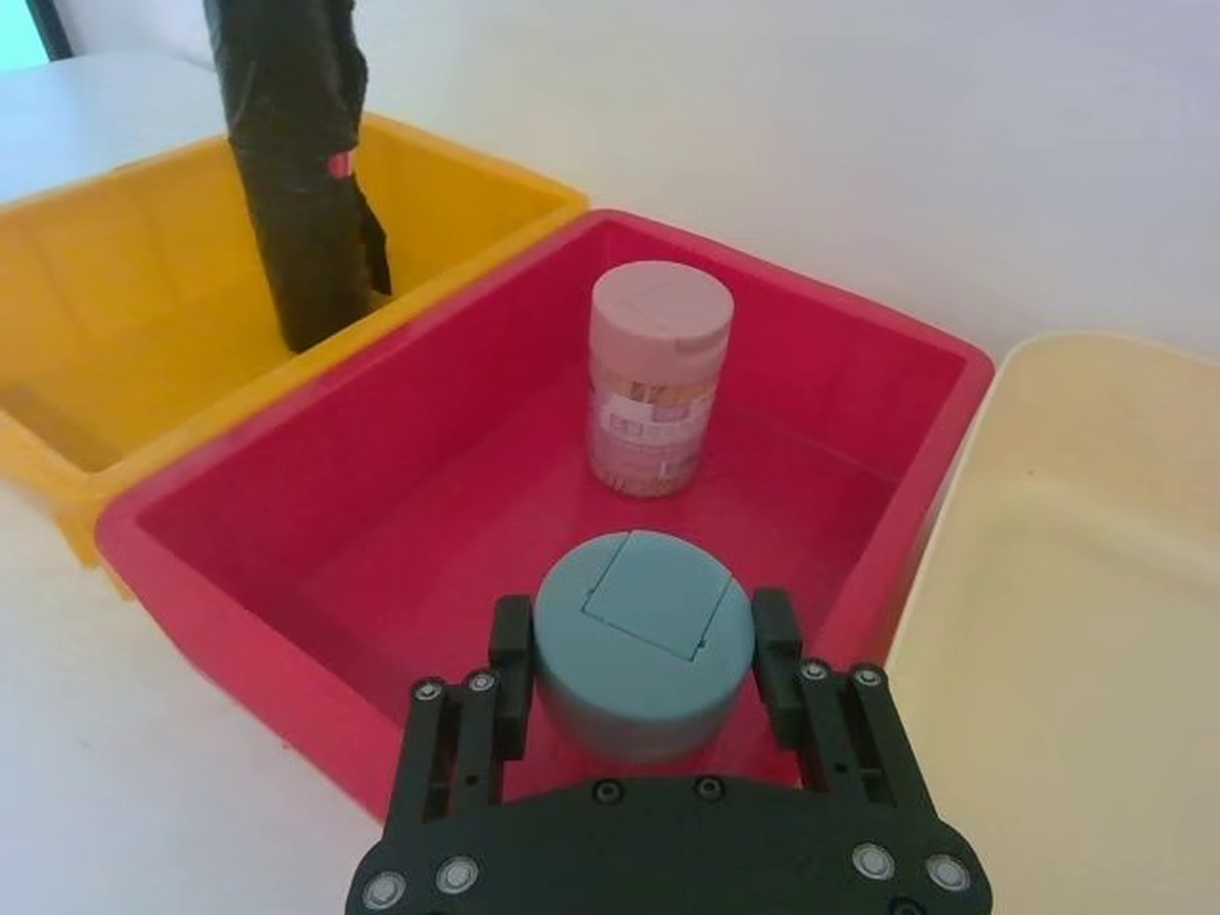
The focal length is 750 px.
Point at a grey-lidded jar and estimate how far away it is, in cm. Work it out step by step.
Position in the image: (633, 643)
Endpoints: (643, 530), (643, 761)
Size in pixels = 761 − 530 = 231 px
Actual size ≈ 5.2 cm
Depth = focal length × actual size / size in pixels = 750 × 5.2 / 231 = 16.9 cm
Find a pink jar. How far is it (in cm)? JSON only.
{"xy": [656, 378], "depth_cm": 25.4}
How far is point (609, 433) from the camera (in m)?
0.279
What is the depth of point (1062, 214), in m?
0.328
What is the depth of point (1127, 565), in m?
0.301
